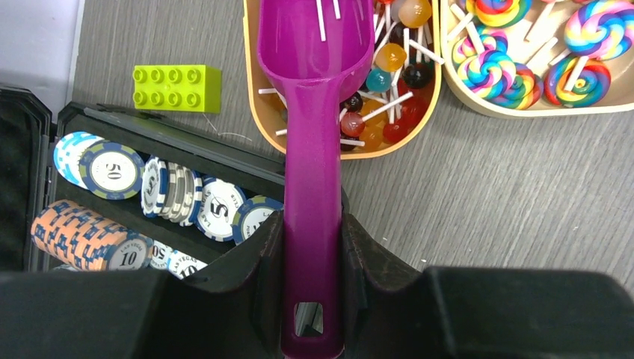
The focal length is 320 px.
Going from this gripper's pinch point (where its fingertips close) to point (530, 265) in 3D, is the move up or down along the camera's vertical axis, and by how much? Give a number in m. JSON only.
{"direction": "down", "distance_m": 0.030}

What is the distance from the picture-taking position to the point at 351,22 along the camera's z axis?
16.6 centimetres

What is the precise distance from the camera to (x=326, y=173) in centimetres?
13.0

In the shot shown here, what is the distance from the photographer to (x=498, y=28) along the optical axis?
0.548 feet

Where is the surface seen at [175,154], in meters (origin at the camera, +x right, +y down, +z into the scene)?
(-0.086, -0.016, 0.195)

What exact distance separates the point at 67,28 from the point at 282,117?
23.6 cm

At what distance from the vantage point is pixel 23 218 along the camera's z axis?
24.2 centimetres

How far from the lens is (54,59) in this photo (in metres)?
0.285

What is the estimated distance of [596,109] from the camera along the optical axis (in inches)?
5.13

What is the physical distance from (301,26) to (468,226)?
149 mm

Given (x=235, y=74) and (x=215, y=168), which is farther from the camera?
(x=235, y=74)

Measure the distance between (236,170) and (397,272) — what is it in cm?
12.5

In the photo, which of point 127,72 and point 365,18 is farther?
point 127,72

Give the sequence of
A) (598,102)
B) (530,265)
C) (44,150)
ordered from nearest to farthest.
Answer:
(598,102)
(530,265)
(44,150)

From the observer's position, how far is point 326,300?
0.115 metres

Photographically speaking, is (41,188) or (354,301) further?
(41,188)

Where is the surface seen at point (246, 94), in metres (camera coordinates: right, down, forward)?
(-0.050, -0.062, 0.231)

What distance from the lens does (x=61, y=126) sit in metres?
0.222

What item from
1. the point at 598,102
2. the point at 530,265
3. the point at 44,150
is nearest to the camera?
the point at 598,102

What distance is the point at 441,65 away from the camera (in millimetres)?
154

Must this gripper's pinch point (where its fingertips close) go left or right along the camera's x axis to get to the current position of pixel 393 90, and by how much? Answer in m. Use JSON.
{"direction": "right", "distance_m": 0.044}

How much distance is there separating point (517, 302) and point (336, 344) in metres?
0.090

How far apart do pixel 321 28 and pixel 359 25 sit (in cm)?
2.0

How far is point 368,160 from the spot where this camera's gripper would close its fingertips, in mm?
75

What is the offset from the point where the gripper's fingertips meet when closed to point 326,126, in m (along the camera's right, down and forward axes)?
(0.006, -0.041, -0.013)

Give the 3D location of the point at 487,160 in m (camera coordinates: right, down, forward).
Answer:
(0.099, -0.012, 0.186)

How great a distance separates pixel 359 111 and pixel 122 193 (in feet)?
0.549
